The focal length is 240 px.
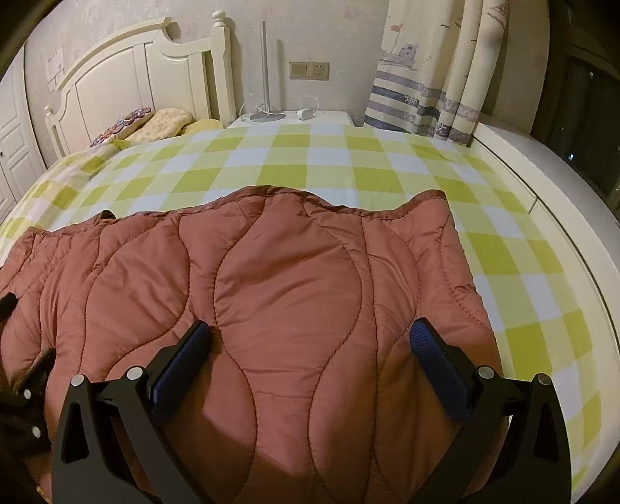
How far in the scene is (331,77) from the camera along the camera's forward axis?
865 mm

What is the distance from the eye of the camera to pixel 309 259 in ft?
0.44

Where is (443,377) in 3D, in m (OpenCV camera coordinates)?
(0.049, 0.045, 0.072)

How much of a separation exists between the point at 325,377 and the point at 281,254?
0.226 ft

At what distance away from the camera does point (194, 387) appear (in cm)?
8.6

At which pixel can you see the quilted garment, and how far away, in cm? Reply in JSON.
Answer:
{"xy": [295, 295], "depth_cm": 11.9}

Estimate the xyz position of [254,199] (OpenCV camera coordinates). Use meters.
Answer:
(-0.038, -0.038, 0.154)

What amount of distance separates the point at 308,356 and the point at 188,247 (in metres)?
0.10

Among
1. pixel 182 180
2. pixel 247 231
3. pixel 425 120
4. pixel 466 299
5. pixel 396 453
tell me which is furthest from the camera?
pixel 425 120

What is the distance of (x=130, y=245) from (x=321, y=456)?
6.72 inches

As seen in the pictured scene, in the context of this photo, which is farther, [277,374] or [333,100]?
[333,100]

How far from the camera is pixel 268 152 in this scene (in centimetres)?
33.3

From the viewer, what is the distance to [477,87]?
29.9 centimetres

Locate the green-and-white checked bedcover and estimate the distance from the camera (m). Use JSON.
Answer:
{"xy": [310, 171], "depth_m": 0.293}

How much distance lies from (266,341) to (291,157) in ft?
0.91

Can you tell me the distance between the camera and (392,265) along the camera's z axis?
139mm

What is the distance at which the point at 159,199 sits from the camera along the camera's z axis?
0.864 ft

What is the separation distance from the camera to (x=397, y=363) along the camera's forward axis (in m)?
0.10

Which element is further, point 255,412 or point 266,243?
point 266,243
